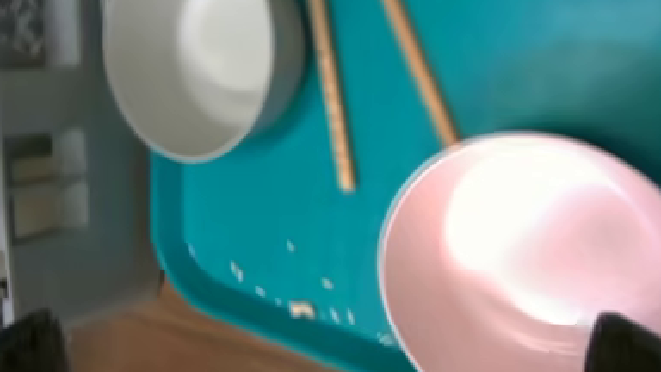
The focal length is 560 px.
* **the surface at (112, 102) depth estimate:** 0.337 metres
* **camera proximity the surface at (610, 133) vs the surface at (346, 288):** the surface at (610, 133)
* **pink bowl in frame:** yes
